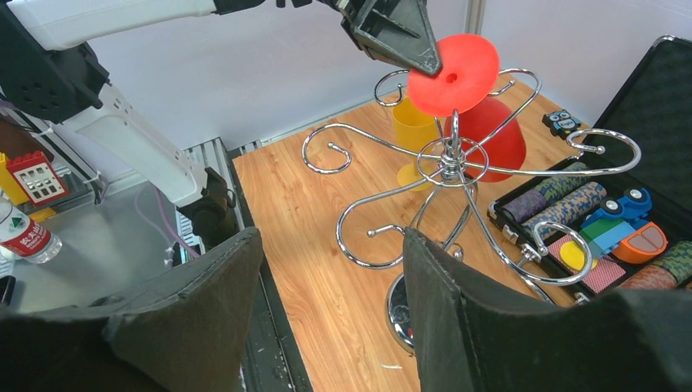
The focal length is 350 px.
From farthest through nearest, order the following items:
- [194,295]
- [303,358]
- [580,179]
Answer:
[580,179]
[303,358]
[194,295]

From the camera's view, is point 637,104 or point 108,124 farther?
point 637,104

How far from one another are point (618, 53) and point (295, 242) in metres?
0.672

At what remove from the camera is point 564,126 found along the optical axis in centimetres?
70.7

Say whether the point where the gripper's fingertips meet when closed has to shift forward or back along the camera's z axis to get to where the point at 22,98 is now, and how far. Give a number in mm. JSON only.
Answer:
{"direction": "forward", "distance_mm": 211}

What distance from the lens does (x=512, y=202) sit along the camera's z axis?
0.580m

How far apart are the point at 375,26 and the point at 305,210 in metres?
0.435

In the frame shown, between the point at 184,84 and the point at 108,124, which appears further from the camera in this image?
the point at 184,84

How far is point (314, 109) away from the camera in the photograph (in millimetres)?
927

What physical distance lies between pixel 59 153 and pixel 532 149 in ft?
3.255

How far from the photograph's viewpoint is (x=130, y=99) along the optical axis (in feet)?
2.419

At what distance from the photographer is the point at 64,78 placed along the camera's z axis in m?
0.362

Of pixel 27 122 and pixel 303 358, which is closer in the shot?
pixel 303 358

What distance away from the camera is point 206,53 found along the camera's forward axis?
28.78 inches

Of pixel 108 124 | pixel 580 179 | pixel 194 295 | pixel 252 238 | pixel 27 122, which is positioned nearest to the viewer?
pixel 194 295

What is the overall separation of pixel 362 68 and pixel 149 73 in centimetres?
49.1

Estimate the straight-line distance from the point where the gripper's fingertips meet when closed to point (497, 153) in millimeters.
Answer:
270

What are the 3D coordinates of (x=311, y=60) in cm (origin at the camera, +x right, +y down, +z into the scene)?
(-7.4, -31.8, 83.1)

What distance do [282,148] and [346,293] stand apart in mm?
396

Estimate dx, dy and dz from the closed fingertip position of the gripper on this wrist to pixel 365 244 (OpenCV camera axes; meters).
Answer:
(0.048, 0.071, 0.472)

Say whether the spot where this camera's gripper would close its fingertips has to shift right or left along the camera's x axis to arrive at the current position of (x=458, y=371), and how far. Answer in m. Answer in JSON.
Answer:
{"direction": "right", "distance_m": 0.030}

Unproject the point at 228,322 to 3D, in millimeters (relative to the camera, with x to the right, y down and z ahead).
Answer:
(-35, 39, 106)

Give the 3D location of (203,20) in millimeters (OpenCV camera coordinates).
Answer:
(-275, -343, 688)

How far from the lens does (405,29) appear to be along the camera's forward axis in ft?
0.987

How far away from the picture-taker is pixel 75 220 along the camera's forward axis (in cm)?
76.8

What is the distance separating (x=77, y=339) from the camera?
0.162 feet

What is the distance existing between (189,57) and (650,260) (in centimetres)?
87.7
